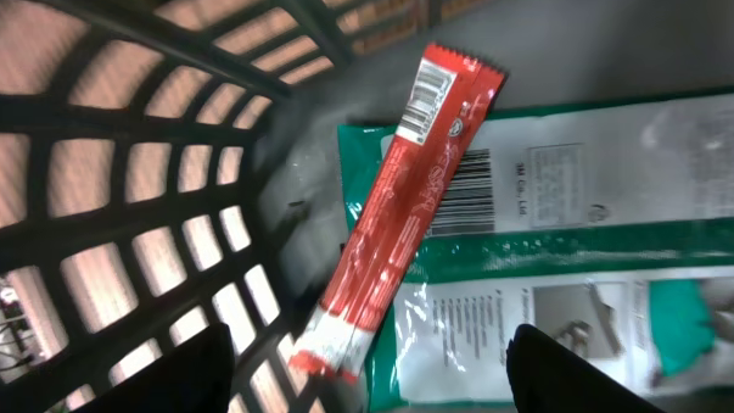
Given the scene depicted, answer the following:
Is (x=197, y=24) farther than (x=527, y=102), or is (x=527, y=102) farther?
(x=527, y=102)

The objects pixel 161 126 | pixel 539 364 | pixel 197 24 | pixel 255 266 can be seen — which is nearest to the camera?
pixel 539 364

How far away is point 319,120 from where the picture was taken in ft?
0.597

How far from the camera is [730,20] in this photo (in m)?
0.157

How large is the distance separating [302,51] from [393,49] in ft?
0.149

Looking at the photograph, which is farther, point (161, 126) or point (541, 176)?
point (541, 176)

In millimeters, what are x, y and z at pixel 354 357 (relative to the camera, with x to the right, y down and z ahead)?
(-6, 70, 182)

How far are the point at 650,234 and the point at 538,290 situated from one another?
5.1 centimetres

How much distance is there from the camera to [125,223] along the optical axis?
124 millimetres

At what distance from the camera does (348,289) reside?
0.175 m

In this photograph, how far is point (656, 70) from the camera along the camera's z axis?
0.530ft

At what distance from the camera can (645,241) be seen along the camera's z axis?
0.165 meters

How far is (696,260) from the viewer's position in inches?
6.44

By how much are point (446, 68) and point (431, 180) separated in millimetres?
47

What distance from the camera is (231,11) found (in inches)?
4.16

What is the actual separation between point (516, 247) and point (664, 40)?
0.103 metres

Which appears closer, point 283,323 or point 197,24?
point 197,24

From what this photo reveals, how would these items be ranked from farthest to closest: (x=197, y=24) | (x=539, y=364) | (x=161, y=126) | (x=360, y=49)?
(x=360, y=49), (x=161, y=126), (x=197, y=24), (x=539, y=364)

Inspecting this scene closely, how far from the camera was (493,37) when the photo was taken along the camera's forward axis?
16.7cm

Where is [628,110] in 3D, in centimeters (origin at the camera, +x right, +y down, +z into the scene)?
(10.7, -3.9, 16.1)

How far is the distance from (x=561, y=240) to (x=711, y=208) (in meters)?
0.060

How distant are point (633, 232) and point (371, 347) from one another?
0.125 metres

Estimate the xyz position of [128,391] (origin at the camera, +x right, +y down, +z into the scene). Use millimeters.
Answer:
(-38, 30, 63)
